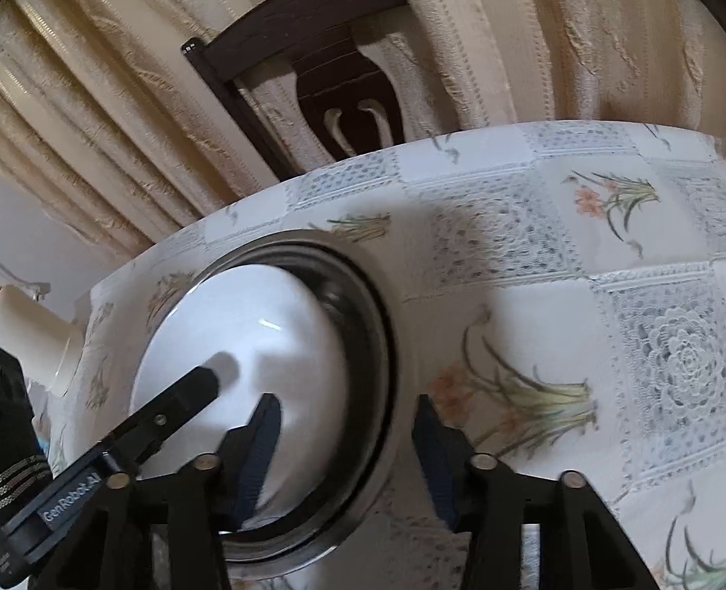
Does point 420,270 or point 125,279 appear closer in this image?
point 420,270

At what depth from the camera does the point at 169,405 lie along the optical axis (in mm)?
117

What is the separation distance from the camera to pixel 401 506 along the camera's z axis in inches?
4.40

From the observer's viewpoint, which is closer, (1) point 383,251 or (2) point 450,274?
(2) point 450,274

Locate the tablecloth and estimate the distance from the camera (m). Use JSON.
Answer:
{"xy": [550, 317], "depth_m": 0.132}

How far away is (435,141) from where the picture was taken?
0.728 feet

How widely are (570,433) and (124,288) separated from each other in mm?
491

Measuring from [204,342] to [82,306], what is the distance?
519mm

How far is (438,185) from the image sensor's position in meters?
0.209

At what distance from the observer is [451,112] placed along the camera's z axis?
0.463m

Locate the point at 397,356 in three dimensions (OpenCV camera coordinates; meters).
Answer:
(0.012, 0.022, 0.110)

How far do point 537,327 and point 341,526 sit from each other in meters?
0.119

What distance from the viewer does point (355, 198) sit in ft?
0.772

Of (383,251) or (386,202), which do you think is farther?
(386,202)

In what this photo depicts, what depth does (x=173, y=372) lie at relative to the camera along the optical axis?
0.504ft

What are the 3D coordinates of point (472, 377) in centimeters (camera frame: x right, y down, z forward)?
(5.0, 3.7, 13.4)

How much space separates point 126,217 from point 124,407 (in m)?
0.630

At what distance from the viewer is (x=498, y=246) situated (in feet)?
0.544
